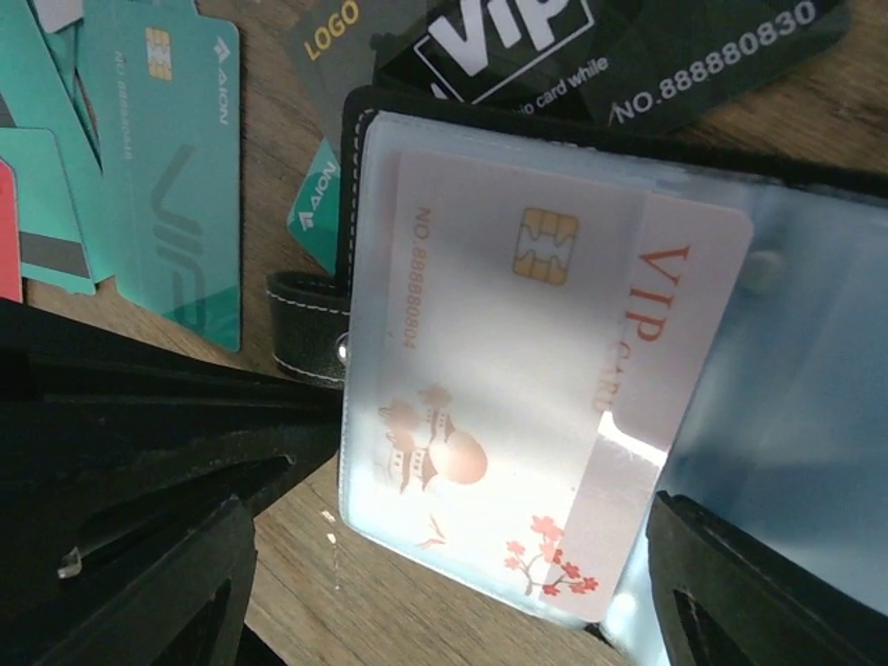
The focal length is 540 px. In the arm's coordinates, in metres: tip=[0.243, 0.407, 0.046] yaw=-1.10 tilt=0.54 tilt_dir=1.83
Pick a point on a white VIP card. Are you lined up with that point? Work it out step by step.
White VIP card: at (555, 361)
Where the gripper would land: (487, 486)
Offset right in the image ≈ 0.011 m
Offset up in the image ≈ 0.029 m
Image right, in the arm's axes = (cos(yaw), sin(yaw)) = (cos(-1.10), sin(-1.10)) = (0.454, -0.891)
Image up, in the arm's axes = (-sin(yaw), cos(yaw)) = (0.891, 0.454)
Move = offset right × image right + offset up × image up = 0.011 × (0.454, -0.891) + 0.029 × (0.891, 0.454) = (0.031, 0.003) m
Target = tip + move = (0.243, 0.407) + (0.031, 0.003) = (0.274, 0.410) m
Length of the move = √(0.031² + 0.003²) = 0.031 m
Lined up (within 0.02 m)? 0.031 ≥ 0.02, so no
